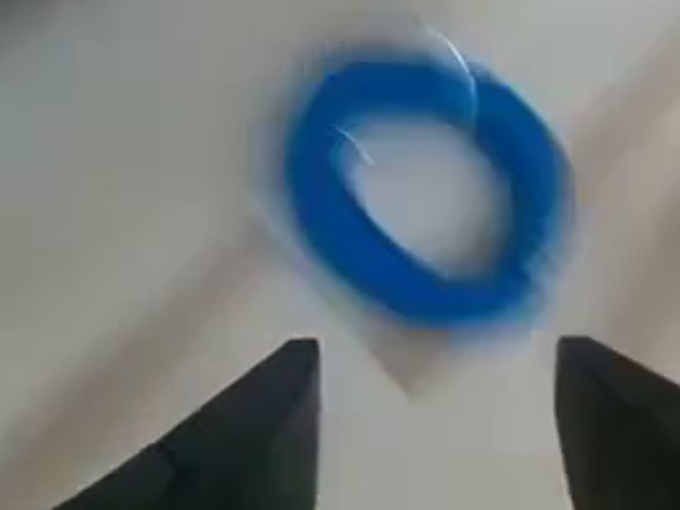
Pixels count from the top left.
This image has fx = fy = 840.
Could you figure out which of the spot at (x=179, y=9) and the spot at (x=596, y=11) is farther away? The spot at (x=596, y=11).
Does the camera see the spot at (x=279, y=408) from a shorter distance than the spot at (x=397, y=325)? Yes.
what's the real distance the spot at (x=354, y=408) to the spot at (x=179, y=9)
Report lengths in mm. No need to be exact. 74 mm.
